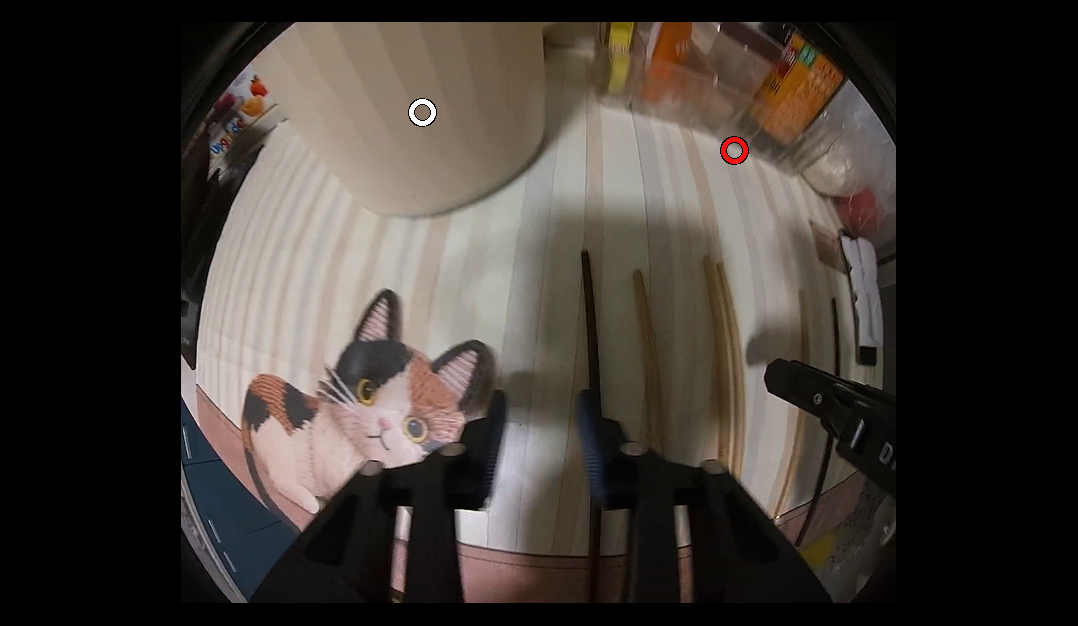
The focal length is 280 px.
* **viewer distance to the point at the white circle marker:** 0.08 meters
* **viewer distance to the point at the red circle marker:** 0.17 meters
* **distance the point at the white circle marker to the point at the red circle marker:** 0.26 meters
